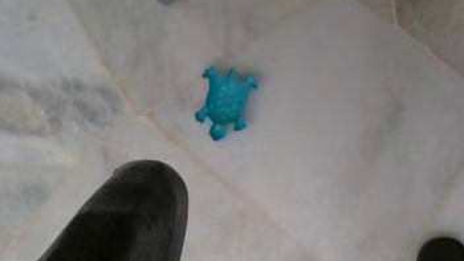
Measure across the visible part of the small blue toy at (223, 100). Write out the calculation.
Real size ≈ 8.9 cm
Edges: (212, 138), (233, 70)
Size in the image = √((233 − 212)² + (138 − 70)²) = 71 px
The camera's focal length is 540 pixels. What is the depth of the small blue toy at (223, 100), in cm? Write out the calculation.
Depth = focal length × real size ÷ size in the image = 540 × 8.9 ÷ 71 = 67.7 cm
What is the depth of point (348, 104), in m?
0.678
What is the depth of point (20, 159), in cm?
72.7
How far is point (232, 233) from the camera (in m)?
0.678
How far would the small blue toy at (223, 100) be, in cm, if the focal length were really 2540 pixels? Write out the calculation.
Depth = focal length × real size ÷ size in the image = 2540 × 8.9 ÷ 71 = 318.4 cm
